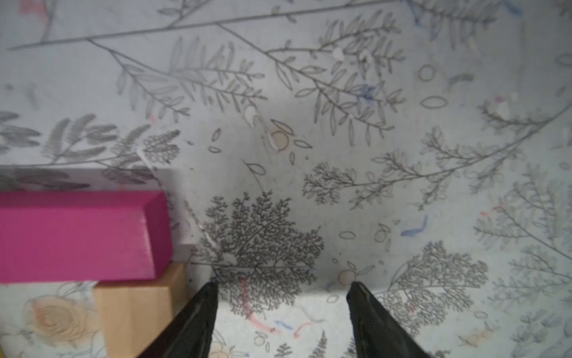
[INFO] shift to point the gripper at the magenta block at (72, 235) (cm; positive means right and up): [-7.4, +4.0]
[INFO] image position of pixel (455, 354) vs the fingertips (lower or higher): lower
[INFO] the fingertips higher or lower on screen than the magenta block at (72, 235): lower
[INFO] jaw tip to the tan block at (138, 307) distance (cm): 6.1
